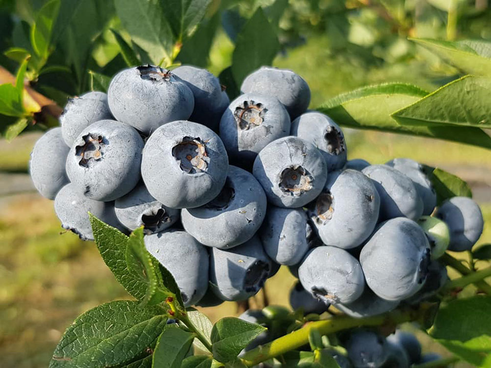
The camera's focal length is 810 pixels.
What is the Euclidean distance between the blueberry at [184, 165] and the blueberry cluster at [247, 192]? Answer: approx. 1.5 cm
Which of the two, the blueberry cluster at [247, 192] or the green leaf at [254, 46], is further from the camera? Answer: the green leaf
what is distance of the blueberry at [184, 165] to the camera Answer: approx. 16.3 cm
